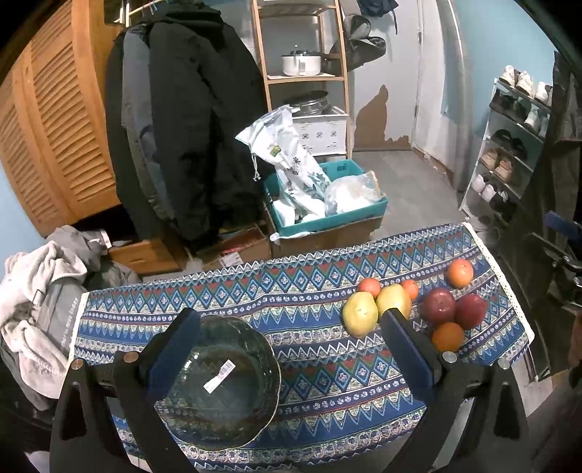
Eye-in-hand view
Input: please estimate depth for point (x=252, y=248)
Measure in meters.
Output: 0.808 m
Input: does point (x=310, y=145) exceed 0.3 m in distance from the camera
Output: Yes
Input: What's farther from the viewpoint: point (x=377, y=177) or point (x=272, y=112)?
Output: Point (x=377, y=177)
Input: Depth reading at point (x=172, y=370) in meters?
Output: 0.073 m
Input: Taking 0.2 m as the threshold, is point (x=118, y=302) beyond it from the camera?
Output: Yes
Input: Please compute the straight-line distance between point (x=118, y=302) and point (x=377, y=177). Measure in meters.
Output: 1.500 m
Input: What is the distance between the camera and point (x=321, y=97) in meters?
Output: 0.736 m
